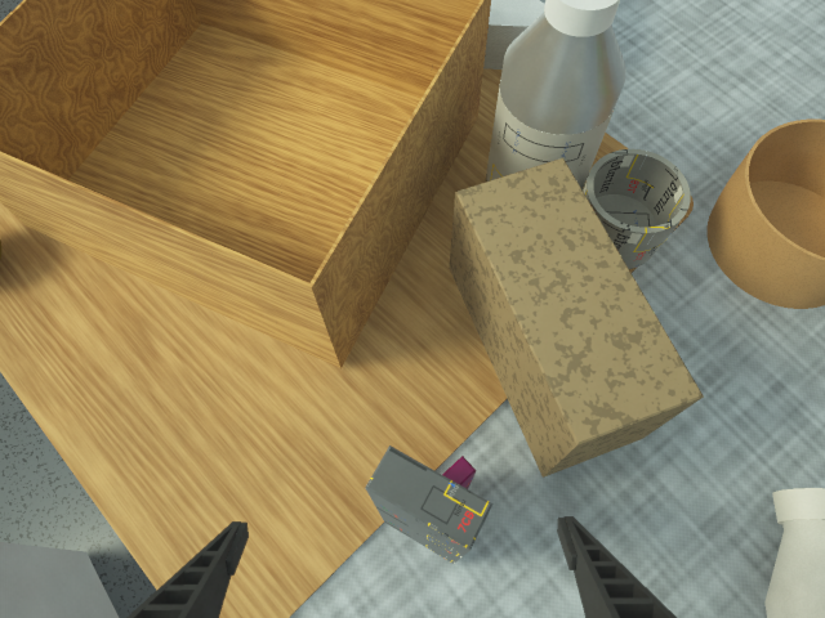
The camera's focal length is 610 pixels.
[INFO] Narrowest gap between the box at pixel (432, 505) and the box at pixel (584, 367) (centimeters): 4.6
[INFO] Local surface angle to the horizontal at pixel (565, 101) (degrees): 60
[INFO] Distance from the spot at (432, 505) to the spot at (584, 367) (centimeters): 9.4
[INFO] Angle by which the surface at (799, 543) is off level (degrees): 62
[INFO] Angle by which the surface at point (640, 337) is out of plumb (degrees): 90
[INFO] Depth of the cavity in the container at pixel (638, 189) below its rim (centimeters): 3.6
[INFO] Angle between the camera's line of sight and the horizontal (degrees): 65
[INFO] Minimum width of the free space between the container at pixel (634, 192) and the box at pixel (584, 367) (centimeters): 1.9
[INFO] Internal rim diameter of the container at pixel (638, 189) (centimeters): 4.8
